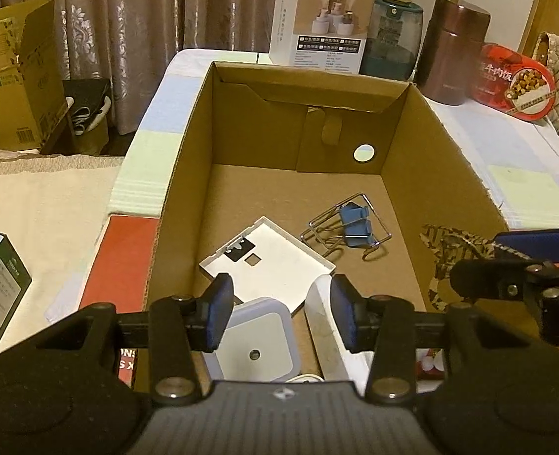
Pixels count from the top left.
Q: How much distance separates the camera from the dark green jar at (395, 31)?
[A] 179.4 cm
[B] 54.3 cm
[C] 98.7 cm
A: B
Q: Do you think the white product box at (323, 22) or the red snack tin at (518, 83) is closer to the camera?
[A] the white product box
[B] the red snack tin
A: A
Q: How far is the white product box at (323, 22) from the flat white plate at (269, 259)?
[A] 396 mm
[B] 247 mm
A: A
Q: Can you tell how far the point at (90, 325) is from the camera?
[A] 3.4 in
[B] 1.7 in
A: A
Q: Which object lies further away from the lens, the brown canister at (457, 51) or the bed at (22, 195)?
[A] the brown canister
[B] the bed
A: B
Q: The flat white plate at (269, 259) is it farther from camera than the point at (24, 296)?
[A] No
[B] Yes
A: A
